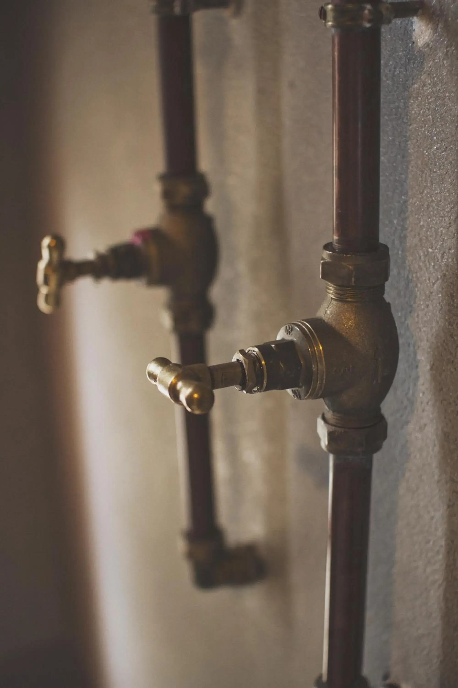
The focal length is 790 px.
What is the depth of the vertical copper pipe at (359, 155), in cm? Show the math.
Edges: (356, 30), (356, 252)
Physical span: about 13.9 cm
Apparent span = 252 - 30 = 222 px
Depth = focal length * physical span / apparent span = 790 * 13.9 / 222 = 49.5 cm
